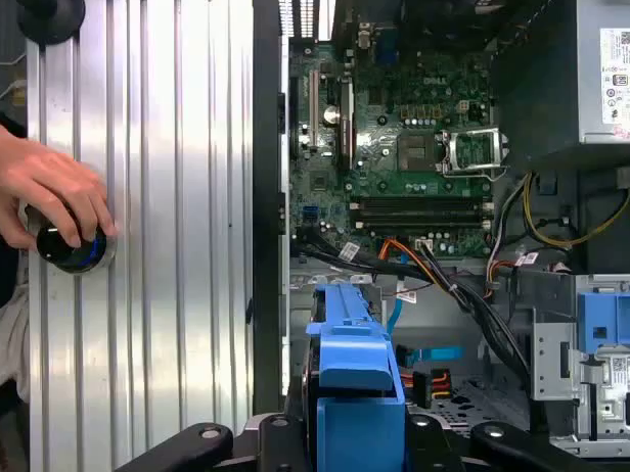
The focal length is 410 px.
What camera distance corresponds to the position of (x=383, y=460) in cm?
10.2

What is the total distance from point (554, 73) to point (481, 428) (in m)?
0.355

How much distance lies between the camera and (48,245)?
42.4 cm

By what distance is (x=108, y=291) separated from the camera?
0.471m

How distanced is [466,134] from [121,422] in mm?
520

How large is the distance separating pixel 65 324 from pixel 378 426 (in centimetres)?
48.1

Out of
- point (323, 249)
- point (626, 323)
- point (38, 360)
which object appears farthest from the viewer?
point (38, 360)

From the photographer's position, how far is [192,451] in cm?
9.8

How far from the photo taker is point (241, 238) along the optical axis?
18.75 inches

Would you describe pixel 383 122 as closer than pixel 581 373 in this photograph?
No

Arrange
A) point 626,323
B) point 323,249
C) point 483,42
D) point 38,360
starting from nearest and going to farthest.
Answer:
point 626,323 → point 323,249 → point 483,42 → point 38,360

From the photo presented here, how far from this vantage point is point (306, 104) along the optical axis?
0.457m

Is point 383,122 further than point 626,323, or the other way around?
point 383,122

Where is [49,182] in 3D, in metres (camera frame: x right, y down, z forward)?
(-0.265, -0.054, 0.403)

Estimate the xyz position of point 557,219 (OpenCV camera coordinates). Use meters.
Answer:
(0.283, -0.020, 0.469)

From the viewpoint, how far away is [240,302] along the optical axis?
0.476m

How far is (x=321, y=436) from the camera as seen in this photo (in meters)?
0.102

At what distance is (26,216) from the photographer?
0.440 meters

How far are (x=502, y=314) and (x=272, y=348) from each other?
9.58 inches

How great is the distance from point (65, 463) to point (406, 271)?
0.450 m

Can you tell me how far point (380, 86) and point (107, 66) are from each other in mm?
321

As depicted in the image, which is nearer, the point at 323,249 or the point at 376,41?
the point at 323,249

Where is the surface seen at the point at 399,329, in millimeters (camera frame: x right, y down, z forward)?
(99, 109, 473)
